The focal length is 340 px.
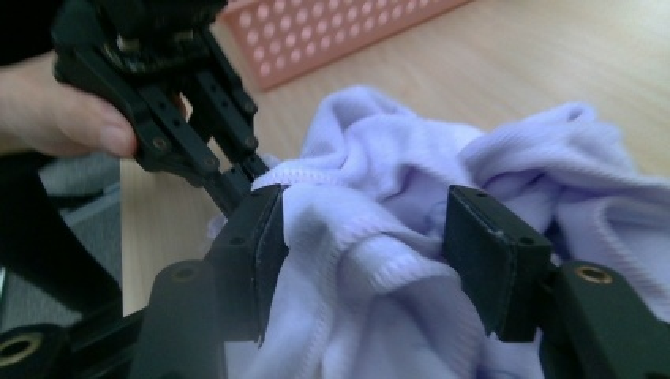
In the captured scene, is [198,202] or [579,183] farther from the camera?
[198,202]

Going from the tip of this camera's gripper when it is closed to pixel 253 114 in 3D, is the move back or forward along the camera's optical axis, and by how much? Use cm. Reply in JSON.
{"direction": "forward", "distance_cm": 8.4}

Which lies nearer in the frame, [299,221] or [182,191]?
[299,221]

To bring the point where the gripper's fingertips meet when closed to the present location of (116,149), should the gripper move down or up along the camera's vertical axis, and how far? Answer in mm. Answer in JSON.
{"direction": "up", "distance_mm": 25}

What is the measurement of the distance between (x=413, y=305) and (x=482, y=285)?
0.02m

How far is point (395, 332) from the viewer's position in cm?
9.8

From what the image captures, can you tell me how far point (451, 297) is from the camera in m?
0.09

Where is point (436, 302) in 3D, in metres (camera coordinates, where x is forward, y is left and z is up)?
(0.095, -0.029, -0.032)

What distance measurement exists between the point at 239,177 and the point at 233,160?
1.9 cm

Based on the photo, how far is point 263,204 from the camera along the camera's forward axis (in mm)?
88

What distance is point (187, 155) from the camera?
166 millimetres

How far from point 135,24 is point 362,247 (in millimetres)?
140

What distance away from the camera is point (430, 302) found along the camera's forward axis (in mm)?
96

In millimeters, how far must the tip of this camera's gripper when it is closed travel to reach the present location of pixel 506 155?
66

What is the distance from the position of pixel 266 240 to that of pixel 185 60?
0.14 m

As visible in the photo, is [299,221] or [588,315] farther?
[299,221]

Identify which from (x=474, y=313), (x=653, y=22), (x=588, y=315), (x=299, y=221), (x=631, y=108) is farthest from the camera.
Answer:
(x=653, y=22)

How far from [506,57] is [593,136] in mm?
194

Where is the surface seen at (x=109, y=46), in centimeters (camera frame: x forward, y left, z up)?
(15.8, 10.4, 6.6)

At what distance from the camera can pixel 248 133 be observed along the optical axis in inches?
7.43

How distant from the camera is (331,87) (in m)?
0.31

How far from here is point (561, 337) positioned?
0.205 feet

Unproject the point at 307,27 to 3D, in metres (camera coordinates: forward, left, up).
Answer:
(0.298, 0.024, 0.141)

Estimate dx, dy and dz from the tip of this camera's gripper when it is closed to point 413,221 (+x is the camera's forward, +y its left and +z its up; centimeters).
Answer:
(3.5, -2.5, -0.8)

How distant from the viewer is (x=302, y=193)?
12.7 centimetres

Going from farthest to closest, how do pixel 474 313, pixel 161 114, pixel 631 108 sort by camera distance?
pixel 631 108 → pixel 161 114 → pixel 474 313

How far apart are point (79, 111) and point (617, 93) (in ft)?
1.08
